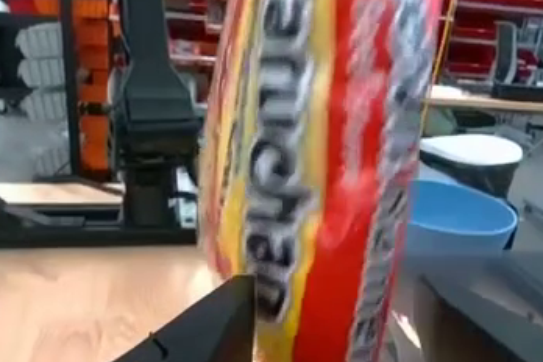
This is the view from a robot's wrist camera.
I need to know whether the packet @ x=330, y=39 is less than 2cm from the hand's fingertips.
no
